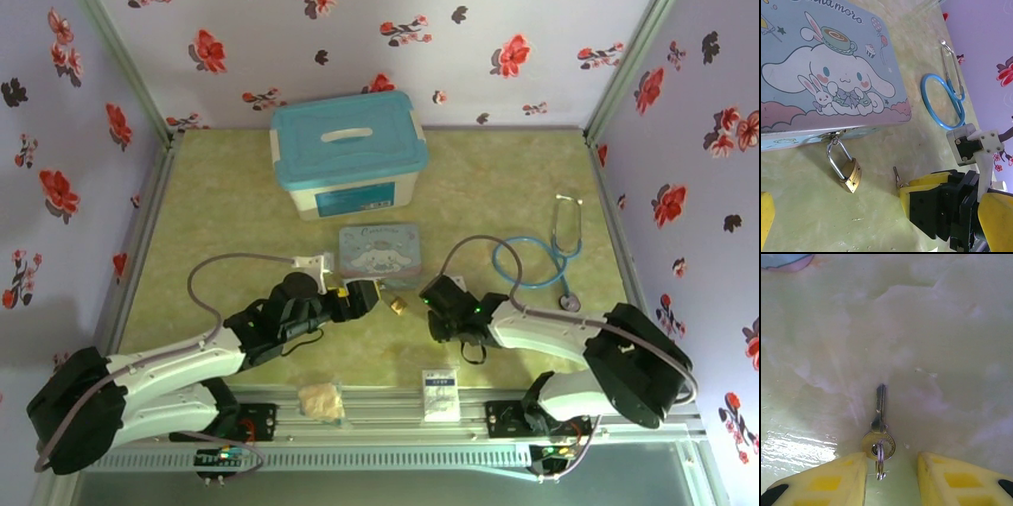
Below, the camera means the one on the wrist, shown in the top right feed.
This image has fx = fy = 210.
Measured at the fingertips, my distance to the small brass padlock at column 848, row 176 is 12.0 cm.
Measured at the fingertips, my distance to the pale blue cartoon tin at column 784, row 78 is 9.2 cm.
